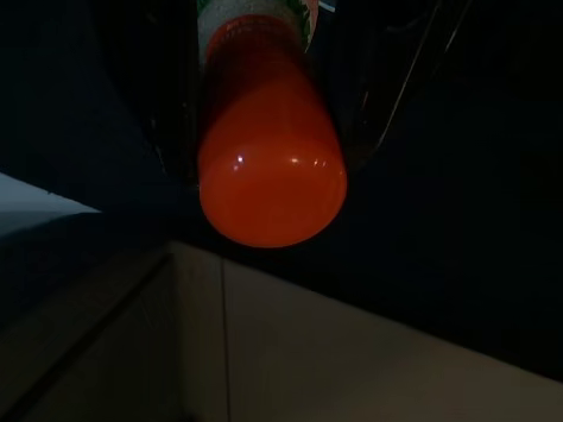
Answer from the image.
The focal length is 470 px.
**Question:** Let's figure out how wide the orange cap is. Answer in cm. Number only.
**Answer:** 2.2

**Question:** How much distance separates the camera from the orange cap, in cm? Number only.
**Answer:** 7.2

